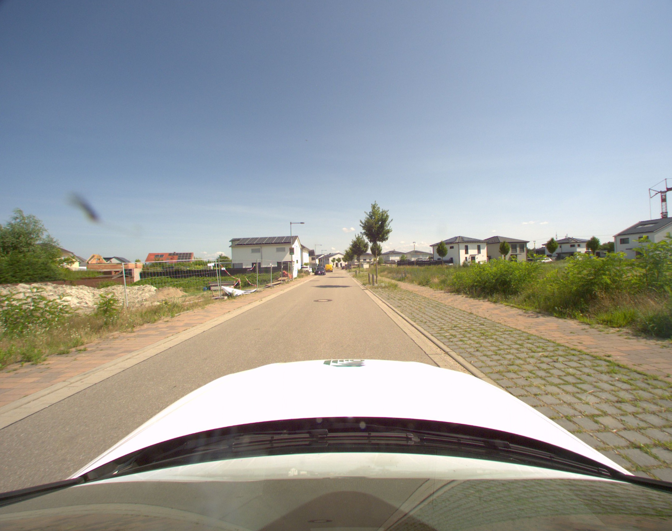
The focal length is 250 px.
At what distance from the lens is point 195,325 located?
6657 millimetres

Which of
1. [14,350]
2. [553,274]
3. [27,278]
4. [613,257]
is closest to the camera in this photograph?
[14,350]

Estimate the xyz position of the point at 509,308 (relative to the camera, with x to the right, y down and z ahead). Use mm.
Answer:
(4918, 1289, 7344)

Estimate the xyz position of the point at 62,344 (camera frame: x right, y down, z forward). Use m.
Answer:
(-5.68, 1.62, 5.13)

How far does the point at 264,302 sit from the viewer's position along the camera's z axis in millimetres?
10839

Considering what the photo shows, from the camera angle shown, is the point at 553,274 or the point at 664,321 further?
the point at 553,274

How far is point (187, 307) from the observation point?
30.3 ft

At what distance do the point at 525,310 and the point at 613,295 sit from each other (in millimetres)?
1710

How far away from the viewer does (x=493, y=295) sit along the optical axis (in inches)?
358

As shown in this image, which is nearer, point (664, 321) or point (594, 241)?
point (664, 321)

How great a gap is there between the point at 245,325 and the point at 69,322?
4042 mm

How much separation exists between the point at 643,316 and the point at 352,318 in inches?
234

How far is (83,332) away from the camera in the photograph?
18.2 feet

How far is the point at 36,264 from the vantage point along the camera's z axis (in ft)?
93.4

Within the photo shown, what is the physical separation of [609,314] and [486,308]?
2609mm

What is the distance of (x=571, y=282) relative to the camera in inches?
272

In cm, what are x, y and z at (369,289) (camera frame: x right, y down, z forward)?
(180, 158, 1601)

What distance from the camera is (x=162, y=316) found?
7.46 m

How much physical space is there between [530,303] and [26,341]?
11.9 metres

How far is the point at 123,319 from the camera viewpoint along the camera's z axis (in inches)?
268

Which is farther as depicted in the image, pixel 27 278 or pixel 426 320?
pixel 27 278

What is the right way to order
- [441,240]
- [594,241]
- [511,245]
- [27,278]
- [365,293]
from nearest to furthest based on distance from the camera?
[365,293] → [27,278] → [441,240] → [511,245] → [594,241]

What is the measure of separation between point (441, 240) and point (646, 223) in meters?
50.1
